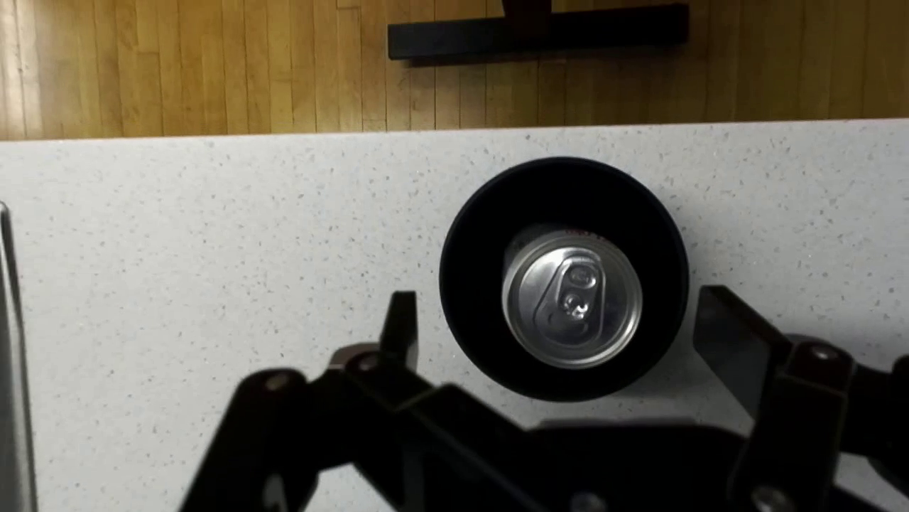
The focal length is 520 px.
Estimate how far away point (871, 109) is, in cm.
102.6
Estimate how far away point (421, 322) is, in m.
0.337
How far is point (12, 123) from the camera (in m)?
1.373
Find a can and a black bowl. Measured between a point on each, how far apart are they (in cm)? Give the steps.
Can: pixel (572, 296), depth ≈ 24.1 cm
Black bowl: pixel (563, 190), depth ≈ 29.1 cm
Difference in the image plane ≈ 5.5 cm
Depth difference = 29.1 - 24.1 = 5.0 cm
Total distance = √(difference in the image plane² + depth difference²) = √(5.5² + 5.0²) = 7.4 cm
